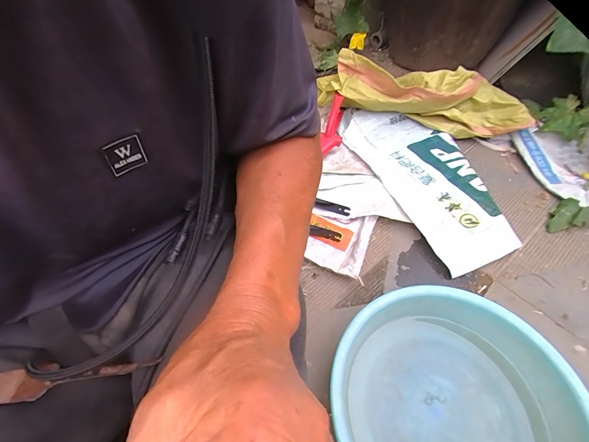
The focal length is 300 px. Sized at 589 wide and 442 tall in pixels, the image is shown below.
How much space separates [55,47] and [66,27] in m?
0.010

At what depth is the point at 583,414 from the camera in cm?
44.7

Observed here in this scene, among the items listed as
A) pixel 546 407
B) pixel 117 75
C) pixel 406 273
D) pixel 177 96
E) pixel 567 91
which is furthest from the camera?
pixel 567 91

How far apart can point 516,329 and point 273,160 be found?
532mm

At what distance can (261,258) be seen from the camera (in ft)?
0.636

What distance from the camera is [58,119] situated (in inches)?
5.85

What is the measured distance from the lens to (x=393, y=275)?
73.1 cm

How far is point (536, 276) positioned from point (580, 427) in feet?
1.050

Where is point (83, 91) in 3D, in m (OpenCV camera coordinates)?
(-0.104, -0.064, 0.148)

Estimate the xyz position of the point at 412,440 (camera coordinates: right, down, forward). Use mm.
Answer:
(202, 376, 516)

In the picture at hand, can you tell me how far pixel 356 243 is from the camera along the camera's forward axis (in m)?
0.770

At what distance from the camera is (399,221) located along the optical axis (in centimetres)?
80.1

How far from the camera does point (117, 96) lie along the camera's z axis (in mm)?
160

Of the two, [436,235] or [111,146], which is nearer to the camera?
[111,146]

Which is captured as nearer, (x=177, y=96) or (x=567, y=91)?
(x=177, y=96)

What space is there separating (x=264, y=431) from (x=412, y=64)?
139.1 centimetres

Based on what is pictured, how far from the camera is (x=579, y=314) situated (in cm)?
61.9

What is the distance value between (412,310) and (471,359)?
13.5 cm

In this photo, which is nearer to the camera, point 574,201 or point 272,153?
point 272,153

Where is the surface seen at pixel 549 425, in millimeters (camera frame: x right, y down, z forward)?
(410, 329, 485)

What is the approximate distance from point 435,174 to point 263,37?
2.620ft

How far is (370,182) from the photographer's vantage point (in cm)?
88.9

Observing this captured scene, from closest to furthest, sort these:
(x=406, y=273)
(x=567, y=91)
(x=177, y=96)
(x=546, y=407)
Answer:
1. (x=177, y=96)
2. (x=546, y=407)
3. (x=406, y=273)
4. (x=567, y=91)
